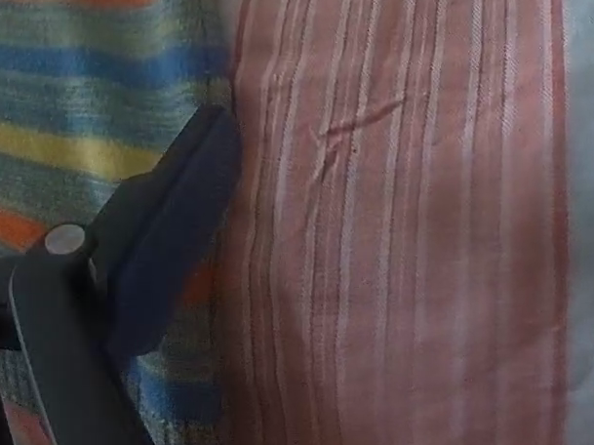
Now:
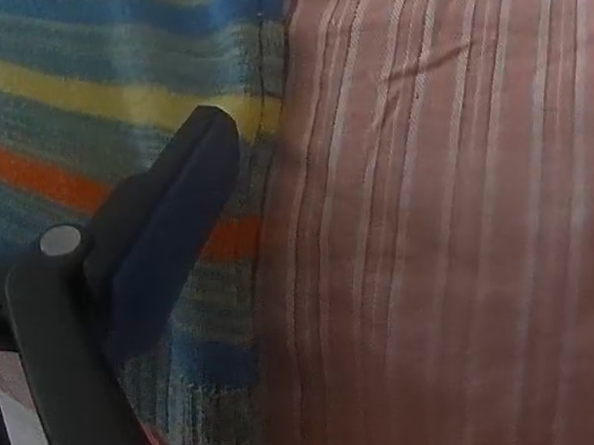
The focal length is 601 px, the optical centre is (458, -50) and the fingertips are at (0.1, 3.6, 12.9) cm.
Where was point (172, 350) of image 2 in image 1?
[141, 389]
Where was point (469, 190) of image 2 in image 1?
[405, 238]
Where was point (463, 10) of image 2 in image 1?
[398, 67]
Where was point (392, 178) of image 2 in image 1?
[333, 227]
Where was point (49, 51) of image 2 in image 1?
[6, 101]
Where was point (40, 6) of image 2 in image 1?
out of view
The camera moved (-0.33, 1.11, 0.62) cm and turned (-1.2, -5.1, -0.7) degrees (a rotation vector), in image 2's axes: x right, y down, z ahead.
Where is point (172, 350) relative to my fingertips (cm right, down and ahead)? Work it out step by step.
In image 1: (141, 389)
Lens distortion: too large to triangulate
Depth: about 9.3 cm
Right of the camera: about -5.9 cm
Down from the camera: about 8.2 cm
Offset = (right, down, depth) - fingertips = (-5.9, 8.2, 9.3) - (0.1, 3.6, 12.9) = (-6.0, 4.6, -3.6) cm
Between the fingers? no
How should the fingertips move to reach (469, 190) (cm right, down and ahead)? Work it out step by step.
In image 1: (405, 238)
Lens distortion: too large to triangulate
Depth: about 11.4 cm
Right of the camera: about 0.2 cm
Down from the camera: about 4.8 cm
Offset = (right, down, depth) - fingertips = (0.2, 4.8, 11.4) - (0.1, 3.6, 12.9) = (0.1, 1.2, -1.5) cm
Between the fingers? yes
